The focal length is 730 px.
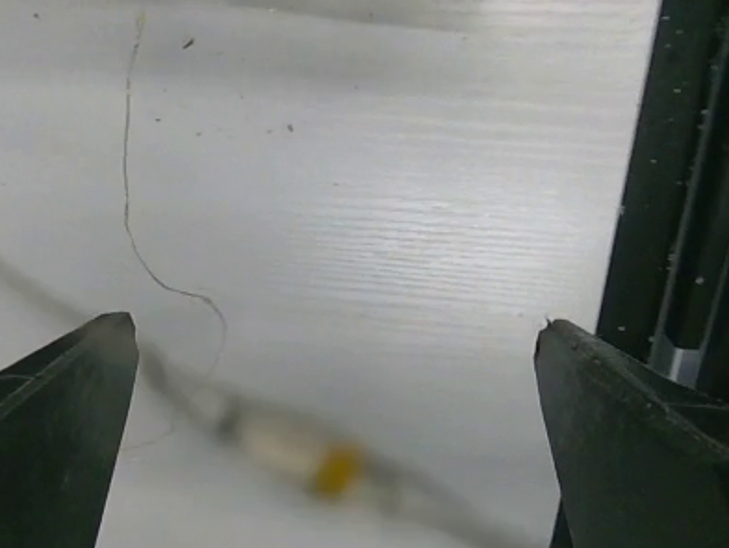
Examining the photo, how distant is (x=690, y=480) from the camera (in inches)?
3.41

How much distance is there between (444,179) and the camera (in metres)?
0.240

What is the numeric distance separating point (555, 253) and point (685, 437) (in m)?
0.166

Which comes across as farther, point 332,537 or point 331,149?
point 332,537

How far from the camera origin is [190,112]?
23.1 centimetres

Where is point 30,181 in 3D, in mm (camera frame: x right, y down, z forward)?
(-115, -32, 241)

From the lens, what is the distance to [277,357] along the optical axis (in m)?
0.268

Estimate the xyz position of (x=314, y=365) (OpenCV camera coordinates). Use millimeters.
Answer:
(-19, 33, 269)

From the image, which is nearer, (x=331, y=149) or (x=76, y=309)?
(x=331, y=149)

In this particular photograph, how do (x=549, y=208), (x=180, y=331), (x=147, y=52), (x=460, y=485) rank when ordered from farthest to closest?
(x=460, y=485), (x=180, y=331), (x=549, y=208), (x=147, y=52)

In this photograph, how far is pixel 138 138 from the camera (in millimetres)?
235

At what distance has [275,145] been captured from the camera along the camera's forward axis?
0.773 feet

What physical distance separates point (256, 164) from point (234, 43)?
0.129 feet

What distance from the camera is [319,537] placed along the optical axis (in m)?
0.303

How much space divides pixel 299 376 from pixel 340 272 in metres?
0.045

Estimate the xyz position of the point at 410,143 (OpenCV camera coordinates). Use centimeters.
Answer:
(1.5, -4.2, 23.5)

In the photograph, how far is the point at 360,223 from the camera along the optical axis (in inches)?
9.70

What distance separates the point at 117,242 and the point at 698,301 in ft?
0.664

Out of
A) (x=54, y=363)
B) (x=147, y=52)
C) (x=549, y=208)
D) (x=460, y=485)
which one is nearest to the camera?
(x=54, y=363)

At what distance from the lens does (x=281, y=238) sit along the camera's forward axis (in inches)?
9.80

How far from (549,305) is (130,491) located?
0.597 ft

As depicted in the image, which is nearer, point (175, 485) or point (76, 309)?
point (76, 309)

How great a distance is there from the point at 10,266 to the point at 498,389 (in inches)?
7.23
